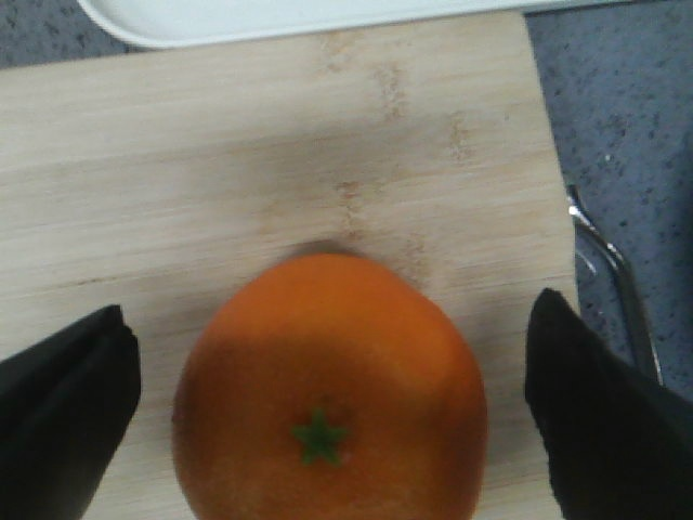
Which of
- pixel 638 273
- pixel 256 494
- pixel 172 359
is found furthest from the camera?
pixel 638 273

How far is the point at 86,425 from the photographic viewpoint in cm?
8.1

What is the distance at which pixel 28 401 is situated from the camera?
70 mm

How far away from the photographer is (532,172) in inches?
6.92

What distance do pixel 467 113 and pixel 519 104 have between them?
0.059 feet

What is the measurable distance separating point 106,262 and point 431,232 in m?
0.102

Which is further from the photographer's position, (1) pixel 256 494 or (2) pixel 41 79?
(2) pixel 41 79

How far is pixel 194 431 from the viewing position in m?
0.114

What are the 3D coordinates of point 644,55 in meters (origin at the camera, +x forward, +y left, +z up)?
(0.203, -0.113, 0.068)

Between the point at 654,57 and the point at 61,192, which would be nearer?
the point at 61,192

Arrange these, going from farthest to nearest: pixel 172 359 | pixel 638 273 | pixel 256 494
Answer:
pixel 638 273 → pixel 172 359 → pixel 256 494

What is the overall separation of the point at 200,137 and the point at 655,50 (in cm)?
17.2

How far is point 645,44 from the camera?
204 mm

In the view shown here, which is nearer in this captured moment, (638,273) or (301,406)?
(301,406)

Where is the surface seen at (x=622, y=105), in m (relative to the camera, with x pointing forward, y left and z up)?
(0.199, -0.102, 0.048)

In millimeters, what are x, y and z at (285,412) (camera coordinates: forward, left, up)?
(106, 12, -35)

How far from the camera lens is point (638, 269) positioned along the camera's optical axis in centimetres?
18.8

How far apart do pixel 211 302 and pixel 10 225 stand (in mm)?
66

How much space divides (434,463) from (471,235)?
82mm

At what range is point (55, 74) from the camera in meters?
0.173

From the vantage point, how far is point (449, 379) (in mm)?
114

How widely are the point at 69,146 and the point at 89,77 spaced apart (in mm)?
24

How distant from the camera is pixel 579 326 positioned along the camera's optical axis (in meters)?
0.088
